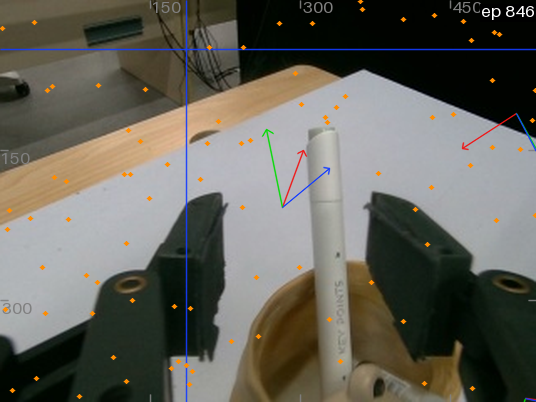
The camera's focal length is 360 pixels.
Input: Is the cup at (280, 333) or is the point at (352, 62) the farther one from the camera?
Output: point at (352, 62)
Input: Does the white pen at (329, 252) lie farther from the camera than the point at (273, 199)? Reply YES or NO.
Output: NO
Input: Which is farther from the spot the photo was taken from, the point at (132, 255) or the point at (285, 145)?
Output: point at (285, 145)
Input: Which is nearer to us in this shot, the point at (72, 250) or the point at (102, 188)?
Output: point at (72, 250)
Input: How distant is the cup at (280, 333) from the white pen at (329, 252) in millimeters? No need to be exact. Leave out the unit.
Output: 38
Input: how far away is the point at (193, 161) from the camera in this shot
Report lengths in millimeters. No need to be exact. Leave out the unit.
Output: 322
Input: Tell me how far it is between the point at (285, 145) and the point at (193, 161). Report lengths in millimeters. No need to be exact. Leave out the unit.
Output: 92
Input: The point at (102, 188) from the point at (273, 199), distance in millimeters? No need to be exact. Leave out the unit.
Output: 137
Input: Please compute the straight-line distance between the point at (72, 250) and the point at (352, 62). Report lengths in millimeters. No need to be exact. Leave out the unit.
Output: 1014
